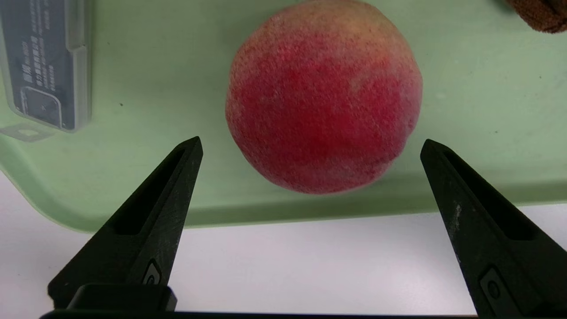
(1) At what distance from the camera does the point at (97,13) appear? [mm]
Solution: 135
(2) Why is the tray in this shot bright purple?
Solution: The tray isn't purple, it's light green.
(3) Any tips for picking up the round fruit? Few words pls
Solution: Grip gently to avoid bruising.
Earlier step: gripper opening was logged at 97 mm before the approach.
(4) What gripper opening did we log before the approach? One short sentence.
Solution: The logged gripper opening was 97 mm.
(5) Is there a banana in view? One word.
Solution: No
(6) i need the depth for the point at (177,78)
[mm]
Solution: 149
